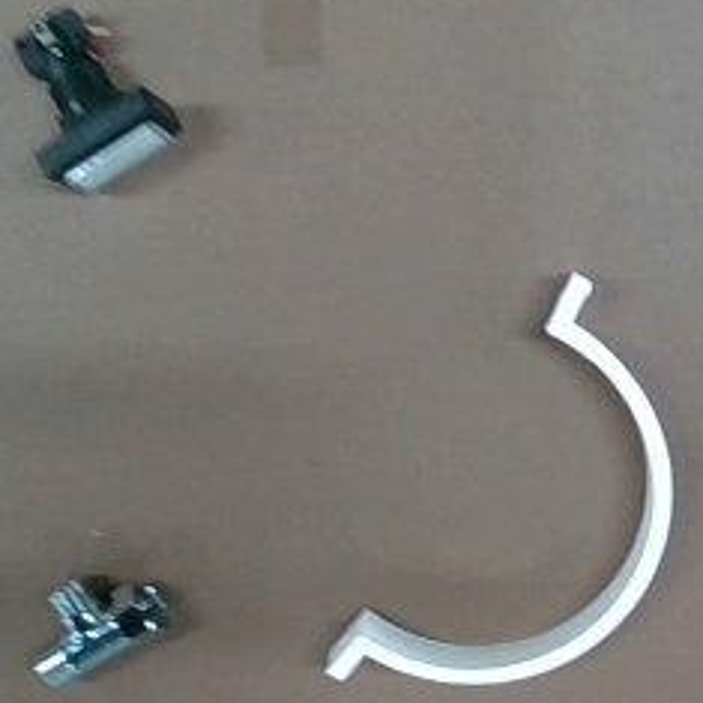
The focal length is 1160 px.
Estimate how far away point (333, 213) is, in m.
0.47
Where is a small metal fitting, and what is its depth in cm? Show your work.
Pixel: (109, 620)
Edges: (70, 581), (113, 657)
Span in pixels = √((113 − 70)² + (657 − 581)²) = 87 px
Real span ≈ 3.7 cm
Distance = focal length × real span ÷ span in pixels = 1160 × 3.7 ÷ 87 = 49.3 cm
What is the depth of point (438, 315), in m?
0.47
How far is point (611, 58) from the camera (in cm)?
45.0
